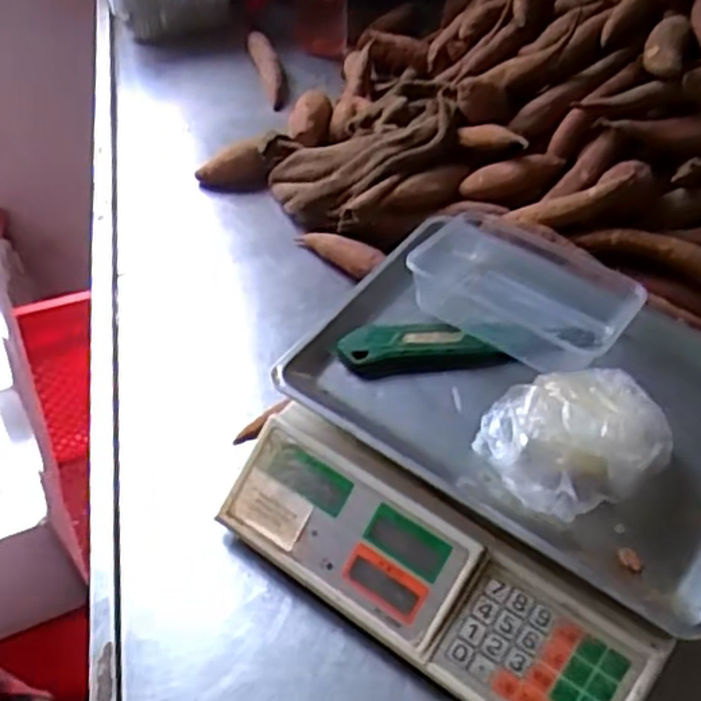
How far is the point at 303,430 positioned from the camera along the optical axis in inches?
23.61

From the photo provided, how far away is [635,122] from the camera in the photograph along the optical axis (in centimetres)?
76.1

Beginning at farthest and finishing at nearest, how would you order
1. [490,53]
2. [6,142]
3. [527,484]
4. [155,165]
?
[6,142] > [155,165] > [490,53] > [527,484]

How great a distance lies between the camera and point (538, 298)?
66.4cm

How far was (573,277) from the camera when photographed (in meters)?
0.681

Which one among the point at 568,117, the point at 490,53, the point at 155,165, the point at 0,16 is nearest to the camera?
the point at 568,117

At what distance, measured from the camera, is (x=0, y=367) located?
904 mm

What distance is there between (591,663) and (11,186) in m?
1.322

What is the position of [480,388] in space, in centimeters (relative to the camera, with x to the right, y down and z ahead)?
(9.8, 2.9, 60.9)

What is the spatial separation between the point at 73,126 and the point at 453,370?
41.59 inches

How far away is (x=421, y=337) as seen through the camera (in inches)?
24.42

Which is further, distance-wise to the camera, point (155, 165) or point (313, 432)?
point (155, 165)

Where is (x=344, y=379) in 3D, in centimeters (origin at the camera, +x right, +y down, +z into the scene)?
(-0.5, 2.2, 61.0)

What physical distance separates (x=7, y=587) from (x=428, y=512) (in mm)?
371

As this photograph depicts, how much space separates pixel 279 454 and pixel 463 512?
0.469 feet

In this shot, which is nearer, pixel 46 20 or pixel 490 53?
pixel 490 53

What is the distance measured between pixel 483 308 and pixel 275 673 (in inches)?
12.24

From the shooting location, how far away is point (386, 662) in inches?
22.07

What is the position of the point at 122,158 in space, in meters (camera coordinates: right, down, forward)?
(-0.296, -0.249, 1.036)

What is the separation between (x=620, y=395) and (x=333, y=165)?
0.396 m

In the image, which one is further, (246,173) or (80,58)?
(80,58)

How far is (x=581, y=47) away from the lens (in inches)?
31.95

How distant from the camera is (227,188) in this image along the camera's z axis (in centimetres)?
87.4
